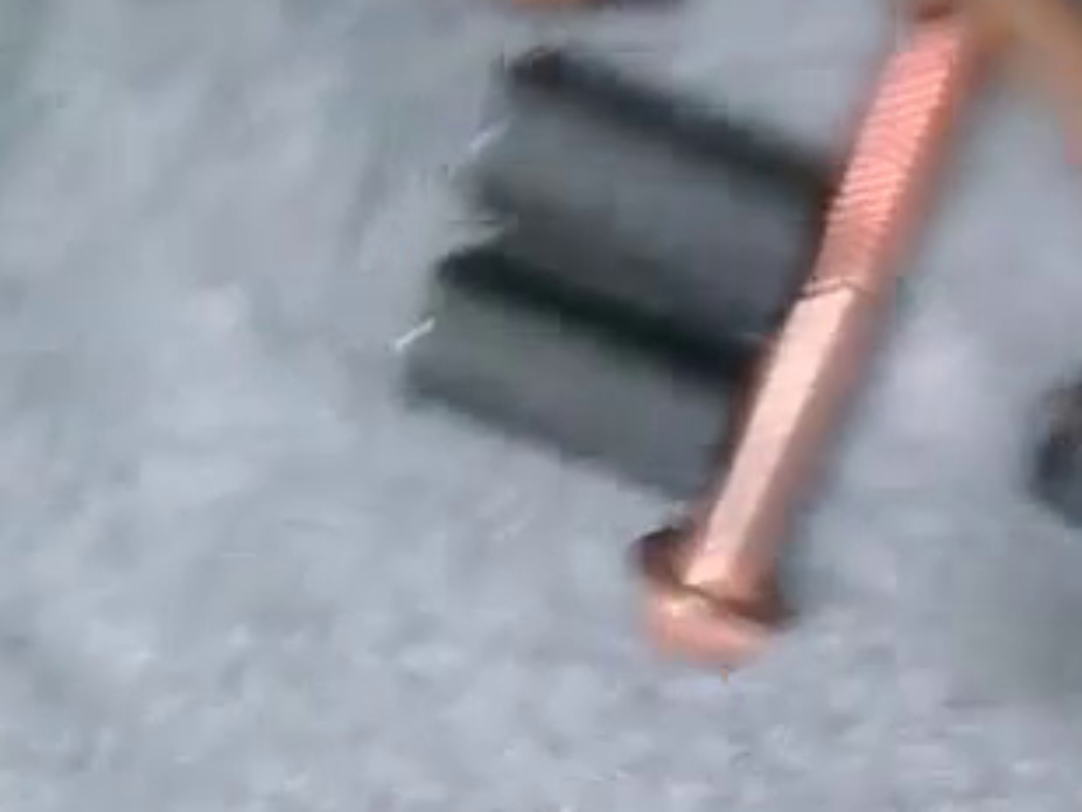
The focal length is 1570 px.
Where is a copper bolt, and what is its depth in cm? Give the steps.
Pixel: (716, 561)
Edges: (687, 654), (904, 37)
Apparent span = sqrt((904 - 687)^2 + (654 - 37)^2) = 654 px
True span: about 7.0 cm
Distance from the camera = focal length * true span / apparent span = 1570 * 7.0 / 654 = 16.8 cm
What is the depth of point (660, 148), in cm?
15.6
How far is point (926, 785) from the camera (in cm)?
20.5
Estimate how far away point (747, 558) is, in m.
0.178
